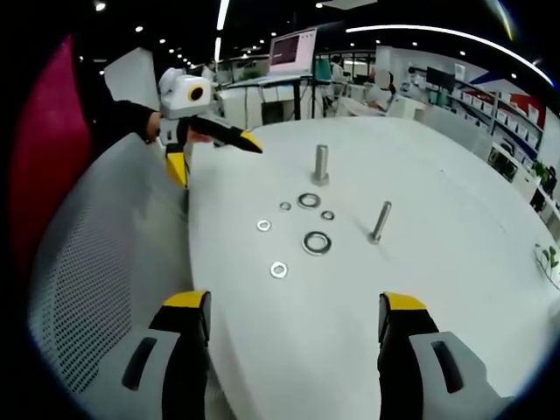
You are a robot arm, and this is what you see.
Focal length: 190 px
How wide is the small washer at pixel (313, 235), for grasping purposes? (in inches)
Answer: 1.4 inches
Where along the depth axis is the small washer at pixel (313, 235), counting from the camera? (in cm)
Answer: 23.1 centimeters
